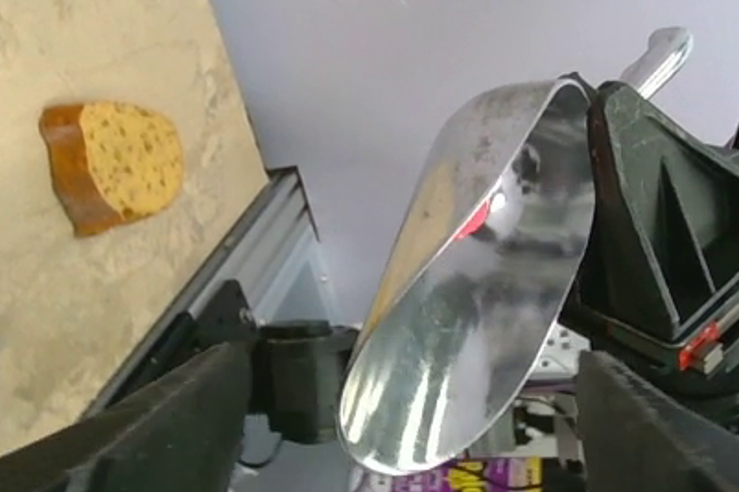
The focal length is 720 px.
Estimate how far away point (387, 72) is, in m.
0.73
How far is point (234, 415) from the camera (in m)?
0.14
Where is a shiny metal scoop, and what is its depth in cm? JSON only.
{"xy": [492, 242], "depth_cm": 18.3}
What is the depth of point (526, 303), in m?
0.19
